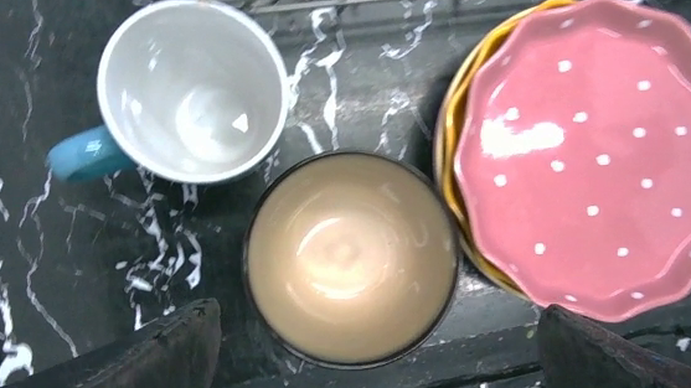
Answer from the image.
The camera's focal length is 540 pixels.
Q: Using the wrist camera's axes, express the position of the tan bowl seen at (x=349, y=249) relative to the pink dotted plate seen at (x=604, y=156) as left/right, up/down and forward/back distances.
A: 163 millimetres to the left / 59 millimetres down / 14 millimetres forward
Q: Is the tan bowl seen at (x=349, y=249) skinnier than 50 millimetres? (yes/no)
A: no
